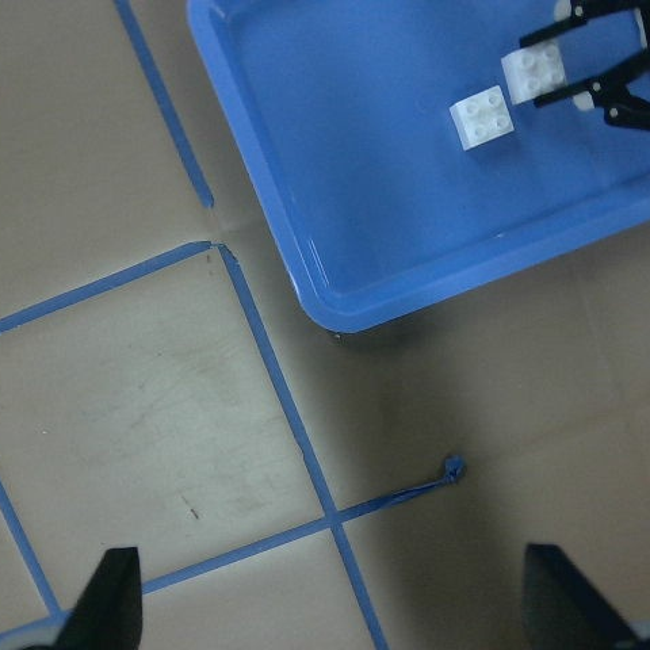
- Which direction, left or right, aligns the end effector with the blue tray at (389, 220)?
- right
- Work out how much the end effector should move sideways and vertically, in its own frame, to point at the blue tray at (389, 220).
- 6.5cm right; 10.5cm up
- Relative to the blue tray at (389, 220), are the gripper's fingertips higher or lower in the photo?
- lower
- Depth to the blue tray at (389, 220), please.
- about 47.2cm
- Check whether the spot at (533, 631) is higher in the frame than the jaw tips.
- no
